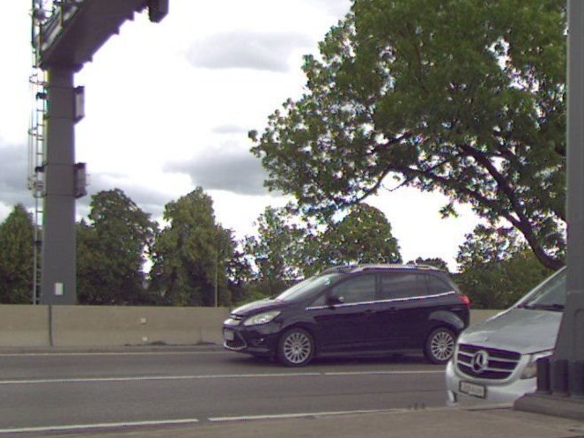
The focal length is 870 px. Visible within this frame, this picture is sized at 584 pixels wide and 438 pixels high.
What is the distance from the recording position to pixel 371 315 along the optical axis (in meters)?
14.6

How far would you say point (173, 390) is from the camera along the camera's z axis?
10214mm

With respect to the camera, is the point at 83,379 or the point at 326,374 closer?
the point at 83,379

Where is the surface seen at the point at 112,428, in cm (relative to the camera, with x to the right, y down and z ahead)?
(-165, 185, 791)

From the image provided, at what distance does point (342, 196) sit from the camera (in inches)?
1155

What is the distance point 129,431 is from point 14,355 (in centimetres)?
657

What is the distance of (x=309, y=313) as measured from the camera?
47.3ft

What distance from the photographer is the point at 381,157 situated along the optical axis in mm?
28888

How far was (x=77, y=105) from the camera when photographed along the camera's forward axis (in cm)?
1711

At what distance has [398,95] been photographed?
85.7 feet

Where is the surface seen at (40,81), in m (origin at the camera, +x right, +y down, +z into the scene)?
(-4.83, -2.53, 17.10)

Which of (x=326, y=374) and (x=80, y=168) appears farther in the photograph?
(x=80, y=168)

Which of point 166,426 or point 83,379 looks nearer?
point 166,426

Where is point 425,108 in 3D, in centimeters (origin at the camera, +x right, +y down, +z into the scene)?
(381, -299, 2478)

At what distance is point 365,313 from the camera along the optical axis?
48.0ft

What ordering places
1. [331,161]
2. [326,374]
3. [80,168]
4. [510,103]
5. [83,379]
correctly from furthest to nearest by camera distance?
[331,161], [510,103], [80,168], [326,374], [83,379]

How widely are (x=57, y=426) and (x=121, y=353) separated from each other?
6.39 meters

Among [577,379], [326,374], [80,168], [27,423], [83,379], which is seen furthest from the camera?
[80,168]

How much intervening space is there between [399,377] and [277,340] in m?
3.36

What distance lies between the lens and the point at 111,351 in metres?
14.6

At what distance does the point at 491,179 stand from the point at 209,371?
17.7m

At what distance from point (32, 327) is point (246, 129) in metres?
14.8

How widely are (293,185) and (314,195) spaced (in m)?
1.49
